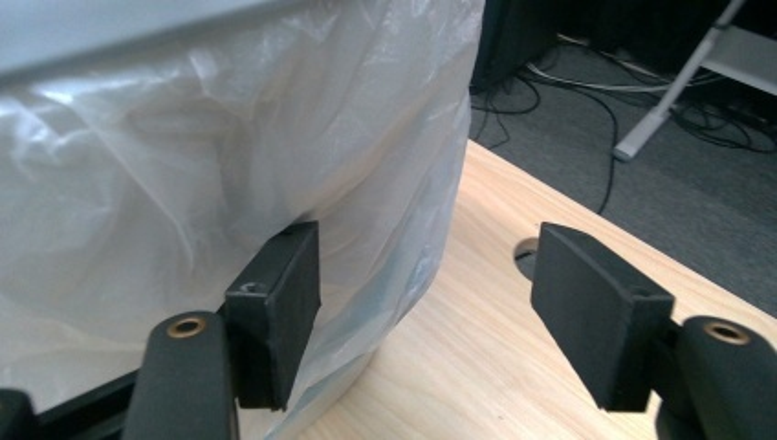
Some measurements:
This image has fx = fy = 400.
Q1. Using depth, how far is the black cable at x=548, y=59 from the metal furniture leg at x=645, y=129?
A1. 608 mm

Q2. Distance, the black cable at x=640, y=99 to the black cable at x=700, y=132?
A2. 275 mm

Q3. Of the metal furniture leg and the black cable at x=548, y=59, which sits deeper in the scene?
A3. the black cable

